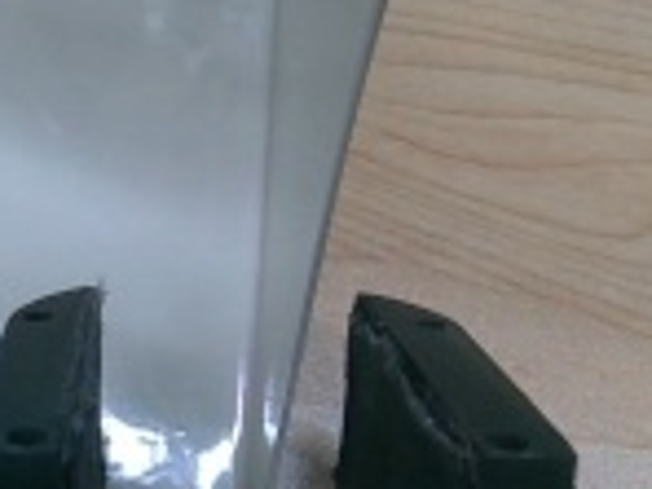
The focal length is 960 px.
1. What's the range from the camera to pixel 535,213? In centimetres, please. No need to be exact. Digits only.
14
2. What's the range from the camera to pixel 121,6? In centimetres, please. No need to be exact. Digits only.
15
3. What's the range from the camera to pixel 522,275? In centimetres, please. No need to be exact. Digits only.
14
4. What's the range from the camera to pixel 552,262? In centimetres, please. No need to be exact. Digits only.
14
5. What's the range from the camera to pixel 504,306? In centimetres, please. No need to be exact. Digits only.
13
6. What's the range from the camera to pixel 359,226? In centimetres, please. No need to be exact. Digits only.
14
